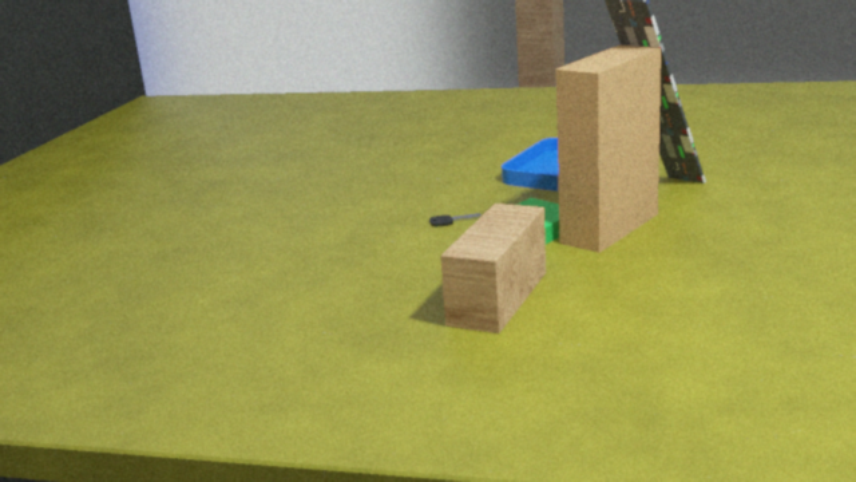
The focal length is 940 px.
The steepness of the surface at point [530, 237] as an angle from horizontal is 90 deg.
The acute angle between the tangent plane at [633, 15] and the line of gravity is 32 deg.
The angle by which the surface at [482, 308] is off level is 90 deg.
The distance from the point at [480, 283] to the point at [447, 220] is 0.236 m.
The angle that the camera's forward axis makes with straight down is 68 deg.
